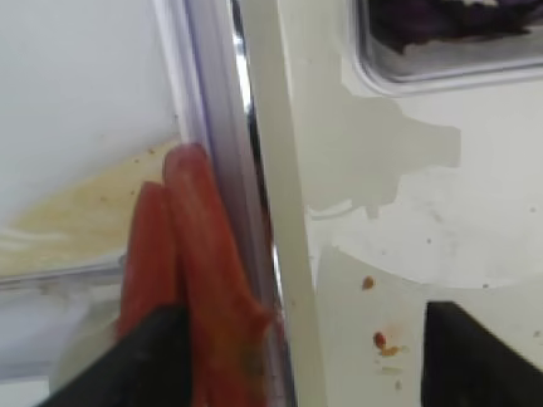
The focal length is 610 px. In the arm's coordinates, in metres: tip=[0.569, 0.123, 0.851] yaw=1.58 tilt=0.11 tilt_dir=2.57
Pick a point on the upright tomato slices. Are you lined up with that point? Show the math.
Upright tomato slices: at (220, 348)
Going straight down, the gripper lands at: (290, 239)
Gap right in the picture ≈ -0.019 m
Gap up in the picture ≈ -0.009 m
Picture right, in the arm's axes = (cos(yaw), sin(yaw)) = (cos(1.58), sin(1.58)) = (-0.009, 1.000)
Picture up, in the arm's axes = (-sin(yaw), cos(yaw)) = (-1.000, -0.009)
Move = gap right × picture right + gap up × picture up = -0.019 × (-0.009, 1.000) + (-0.009) × (-1.000, -0.009) = (0.009, -0.019) m
Target = tip + move = (0.569, 0.123) + (0.009, -0.019) = (0.578, 0.104) m
Distance to move = √(0.009² + (-0.019)²) = 0.021 m
Lined up (within 0.02 m)? 0.021 ≥ 0.02, so no
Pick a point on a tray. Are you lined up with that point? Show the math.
Tray: at (465, 221)
Going straight down, the gripper lands at: (290, 239)
Gap right in the picture ≈ 0.051 m
Gap up in the picture ≈ 0.006 m
Picture right, in the arm's axes = (cos(yaw), sin(yaw)) = (cos(1.58), sin(1.58)) = (-0.009, 1.000)
Picture up, in the arm's axes = (-sin(yaw), cos(yaw)) = (-1.000, -0.009)
Move = gap right × picture right + gap up × picture up = 0.051 × (-0.009, 1.000) + 0.006 × (-1.000, -0.009) = (-0.006, 0.051) m
Target = tip + move = (0.569, 0.123) + (-0.006, 0.051) = (0.563, 0.174) m
Distance to move = √((-0.006)² + 0.051²) = 0.051 m
Lined up (within 0.02 m)? 0.051 ≥ 0.02, so no
